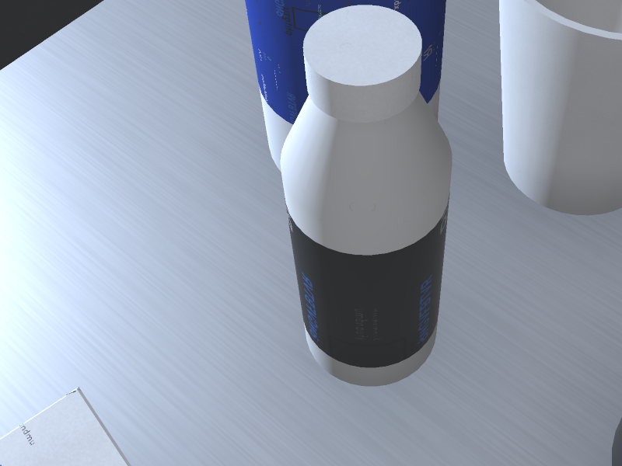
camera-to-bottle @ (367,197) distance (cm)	23.5
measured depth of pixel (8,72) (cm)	43.5
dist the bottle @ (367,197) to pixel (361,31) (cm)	4.4
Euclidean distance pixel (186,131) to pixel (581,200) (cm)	17.8
